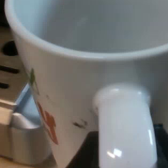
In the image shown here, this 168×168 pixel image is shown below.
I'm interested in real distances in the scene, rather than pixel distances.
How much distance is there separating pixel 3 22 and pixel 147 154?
24.7 cm

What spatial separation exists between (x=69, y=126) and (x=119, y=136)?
44 mm

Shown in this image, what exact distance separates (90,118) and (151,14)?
76mm

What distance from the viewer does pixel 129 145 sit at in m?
0.089

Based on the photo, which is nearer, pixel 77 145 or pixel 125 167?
pixel 125 167

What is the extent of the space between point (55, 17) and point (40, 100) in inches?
1.93

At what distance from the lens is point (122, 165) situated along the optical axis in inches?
3.39

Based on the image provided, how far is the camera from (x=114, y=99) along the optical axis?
4.14 inches

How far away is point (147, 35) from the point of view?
6.99 inches

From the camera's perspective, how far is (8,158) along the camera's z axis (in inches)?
11.10

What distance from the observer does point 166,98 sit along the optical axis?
0.397ft

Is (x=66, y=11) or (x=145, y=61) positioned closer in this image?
(x=145, y=61)

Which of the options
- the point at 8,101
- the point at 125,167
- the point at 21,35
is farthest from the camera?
the point at 8,101

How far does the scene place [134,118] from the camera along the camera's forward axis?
9.6 centimetres

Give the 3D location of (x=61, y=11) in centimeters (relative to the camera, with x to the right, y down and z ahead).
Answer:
(-1.1, -3.7, 16.7)

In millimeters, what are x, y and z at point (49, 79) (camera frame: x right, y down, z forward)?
(-12, -1, 119)

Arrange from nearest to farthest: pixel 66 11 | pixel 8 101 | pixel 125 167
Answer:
1. pixel 125 167
2. pixel 66 11
3. pixel 8 101

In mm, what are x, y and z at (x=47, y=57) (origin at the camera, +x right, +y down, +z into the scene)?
(-12, -9, 111)

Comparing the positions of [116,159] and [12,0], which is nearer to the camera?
[116,159]

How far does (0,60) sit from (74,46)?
0.366ft

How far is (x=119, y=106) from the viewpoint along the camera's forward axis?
0.333ft

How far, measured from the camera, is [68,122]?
13.2 cm
